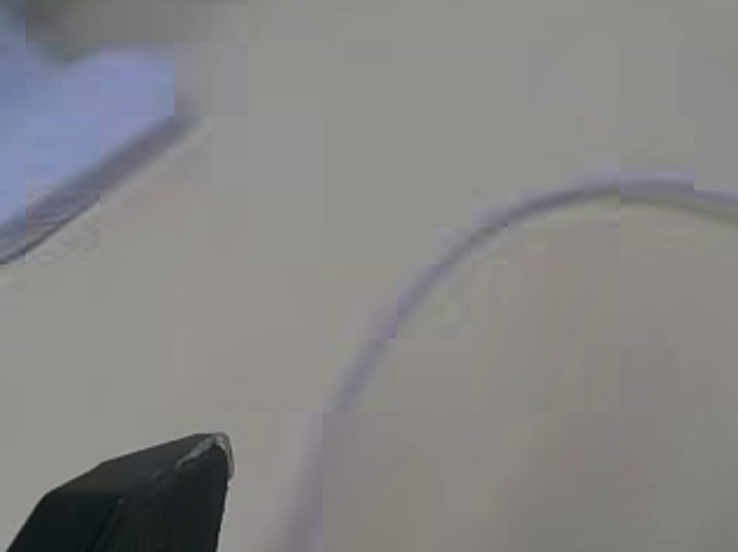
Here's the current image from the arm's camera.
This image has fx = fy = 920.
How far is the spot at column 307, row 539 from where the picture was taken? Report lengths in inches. It's about 6.5 in away.
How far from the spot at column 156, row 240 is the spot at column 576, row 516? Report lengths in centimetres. Around 12.4 cm, point to point.
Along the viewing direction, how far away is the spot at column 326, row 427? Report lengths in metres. It's 0.184 m away.
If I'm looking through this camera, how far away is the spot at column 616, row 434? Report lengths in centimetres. 17.5 cm or so.
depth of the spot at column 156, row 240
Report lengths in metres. Maybe 0.230 m.
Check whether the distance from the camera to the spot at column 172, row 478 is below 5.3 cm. No.
